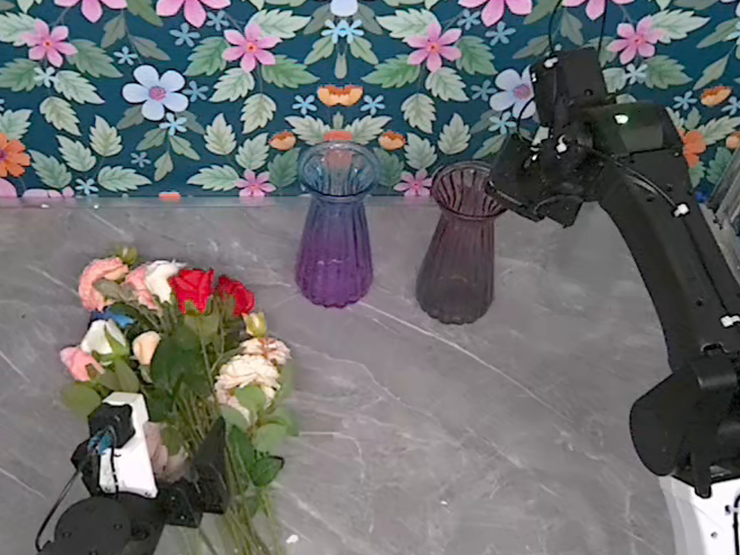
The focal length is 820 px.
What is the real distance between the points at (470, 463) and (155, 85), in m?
0.64
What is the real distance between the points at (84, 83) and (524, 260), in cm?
65.1
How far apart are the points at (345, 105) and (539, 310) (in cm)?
38.0
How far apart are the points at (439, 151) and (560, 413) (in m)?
0.41
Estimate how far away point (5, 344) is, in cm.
106.7
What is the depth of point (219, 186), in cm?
124.4
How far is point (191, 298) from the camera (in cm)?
96.3
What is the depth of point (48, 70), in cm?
108.1
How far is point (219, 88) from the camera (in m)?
1.11
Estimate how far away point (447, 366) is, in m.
1.05
